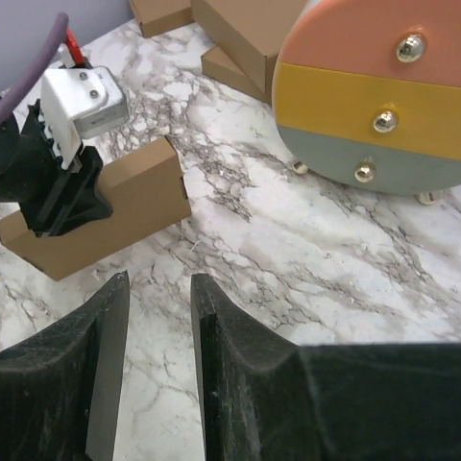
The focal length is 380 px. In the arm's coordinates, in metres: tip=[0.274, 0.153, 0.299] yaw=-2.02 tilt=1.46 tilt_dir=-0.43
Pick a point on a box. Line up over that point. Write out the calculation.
Box: pixel (142, 182)
Spot straight below the gripper: (219, 400)
Gap right in the image ≈ -0.057 m
Gap up in the image ≈ 0.198 m
Image right, in the arm's axes = (cos(yaw), sin(yaw)) = (cos(-2.02), sin(-2.02)) = (-0.434, -0.901)
Image up, in the arm's axes = (-sin(yaw), cos(yaw)) = (0.901, -0.434)
Move = gap right × image right + gap up × image up = -0.057 × (-0.434, -0.901) + 0.198 × (0.901, -0.434) = (0.203, -0.035) m
Target = tip + move = (0.274, 0.153) + (0.203, -0.035) = (0.477, 0.118) m
Distance to move = √(0.203² + (-0.035)²) = 0.206 m
Already lined up (within 0.02 m)? 0.206 ≥ 0.02, so no
